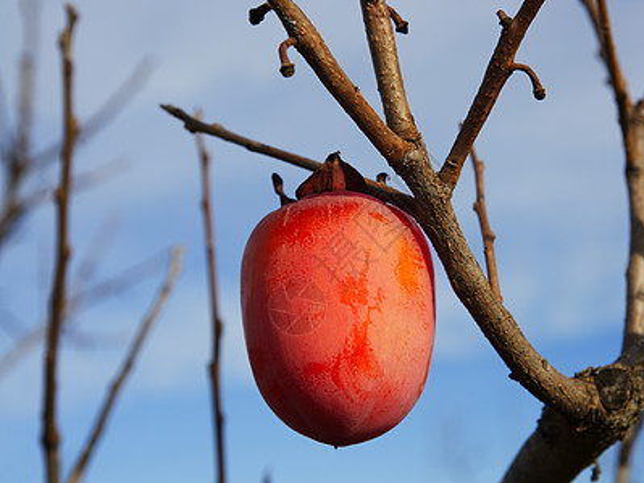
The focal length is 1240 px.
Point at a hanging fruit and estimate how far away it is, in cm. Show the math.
Location: (338, 309)
Opposite edges: (328, 157), (344, 445)
Span in the image = sqrt((344 - 328)**2 + (445 - 157)**2) = 288 px
Actual span ~ 8.2 cm
Depth = focal length * actual span / span in the image = 1240 * 8.2 / 288 = 35.3 cm
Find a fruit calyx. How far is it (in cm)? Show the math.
Location: (331, 178)
Opposite edges: (297, 188), (359, 173)
Span in the image = sqrt((359 - 297)**2 + (188 - 173)**2) = 64 px
Actual span ~ 1.9 cm
Depth = focal length * actual span / span in the image = 1240 * 1.9 / 64 = 36.8 cm
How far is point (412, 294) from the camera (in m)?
0.358
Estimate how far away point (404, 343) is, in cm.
35.6
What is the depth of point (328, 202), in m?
0.361
